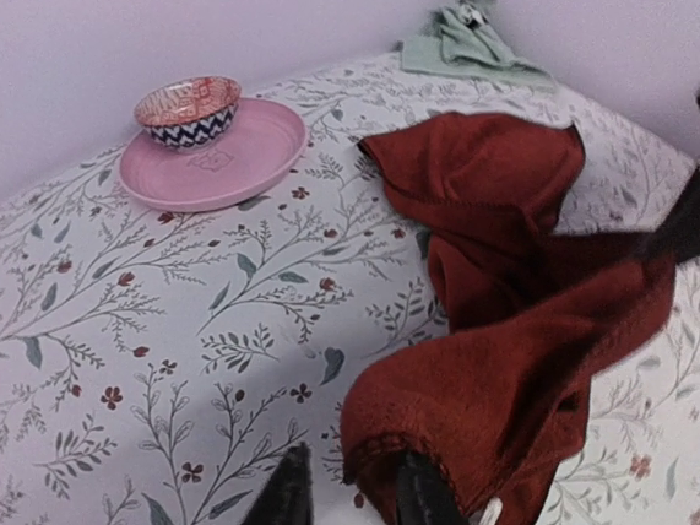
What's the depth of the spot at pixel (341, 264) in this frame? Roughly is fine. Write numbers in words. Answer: Thirteen inches.
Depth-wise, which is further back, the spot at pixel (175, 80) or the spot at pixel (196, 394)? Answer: The spot at pixel (175, 80).
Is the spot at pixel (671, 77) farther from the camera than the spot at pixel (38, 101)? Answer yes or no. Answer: Yes.
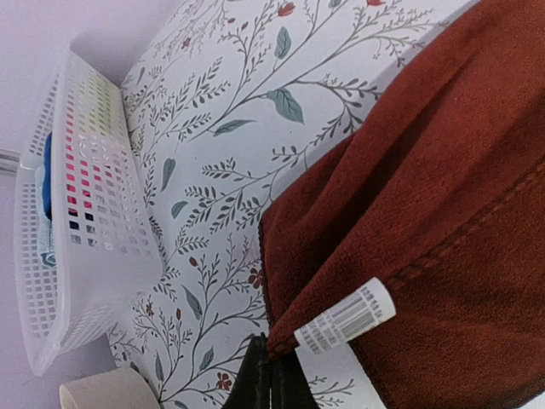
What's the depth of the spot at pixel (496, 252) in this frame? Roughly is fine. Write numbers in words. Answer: Four inches.
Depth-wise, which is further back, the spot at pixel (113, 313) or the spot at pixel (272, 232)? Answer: The spot at pixel (113, 313).
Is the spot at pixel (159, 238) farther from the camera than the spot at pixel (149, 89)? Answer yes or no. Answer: No.
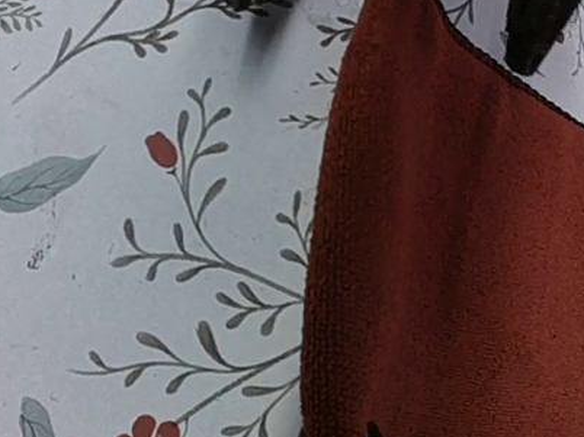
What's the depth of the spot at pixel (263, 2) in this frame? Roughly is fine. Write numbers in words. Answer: Six inches.
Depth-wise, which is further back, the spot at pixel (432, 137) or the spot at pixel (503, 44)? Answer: The spot at pixel (503, 44).
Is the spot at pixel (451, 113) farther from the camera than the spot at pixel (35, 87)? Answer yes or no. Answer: Yes.
